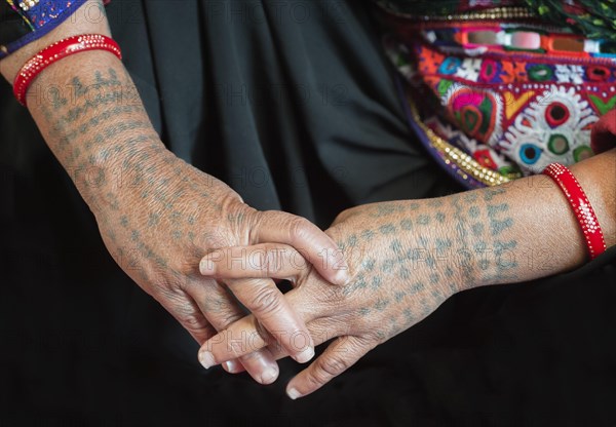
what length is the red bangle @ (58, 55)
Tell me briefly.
Probably 0.066 meters.
